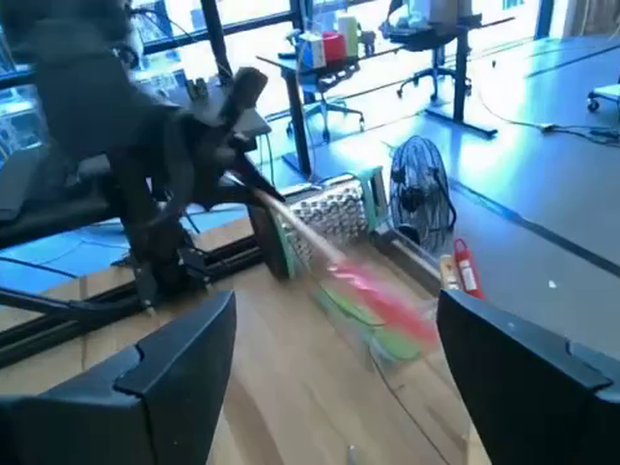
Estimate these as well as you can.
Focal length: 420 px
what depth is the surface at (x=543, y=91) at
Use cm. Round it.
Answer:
Approx. 373 centimeters
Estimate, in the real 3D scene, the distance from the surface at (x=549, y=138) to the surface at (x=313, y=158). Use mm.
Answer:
Approx. 1724 millimeters
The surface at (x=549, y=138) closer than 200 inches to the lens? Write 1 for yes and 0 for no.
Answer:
1
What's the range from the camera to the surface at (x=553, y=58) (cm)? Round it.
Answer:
Approx. 441 centimeters
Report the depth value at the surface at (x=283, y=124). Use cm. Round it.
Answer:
Approx. 367 centimeters
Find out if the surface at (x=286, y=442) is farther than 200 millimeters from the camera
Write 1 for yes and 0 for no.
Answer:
1
